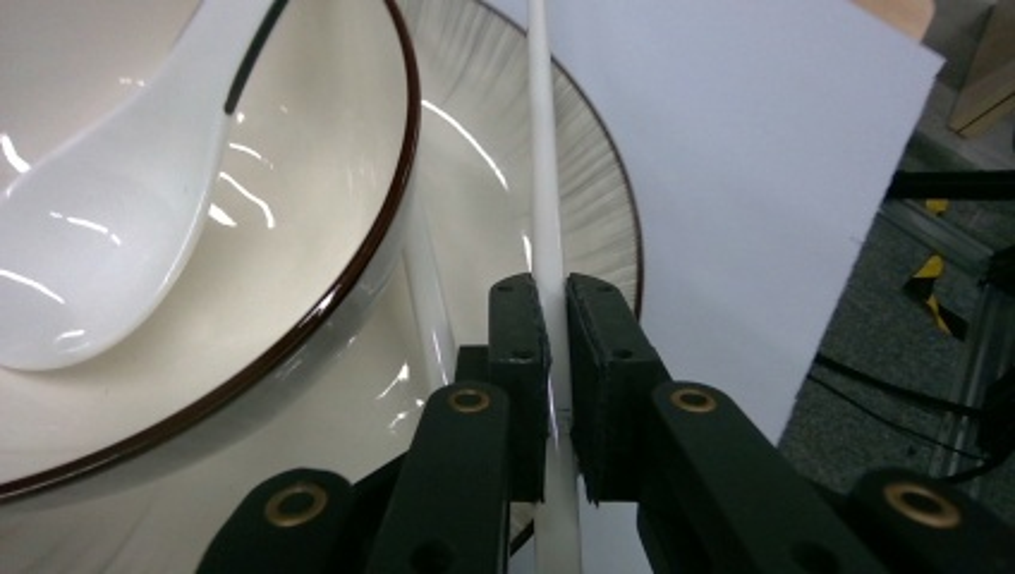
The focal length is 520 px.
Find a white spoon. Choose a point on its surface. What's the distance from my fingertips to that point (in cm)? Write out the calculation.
Where the fingertips would meet: pixel (547, 316), depth ≈ 11.2 cm
White spoon: pixel (104, 209), depth ≈ 10.5 cm
Ahead = object depth − fingertip depth = 10.5 − 11.2 = -0.7 cm
Right of the fingertips ≈ -9.1 cm
Down from the fingertips ≈ -2.2 cm
Straight-line distance = √(ahead² + right² + down²) = √((-0.7)² + (-9.1)² + (-2.2)²) = 9.4 cm
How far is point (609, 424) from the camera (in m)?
0.075
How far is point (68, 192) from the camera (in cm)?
10.4
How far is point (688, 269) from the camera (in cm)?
16.1
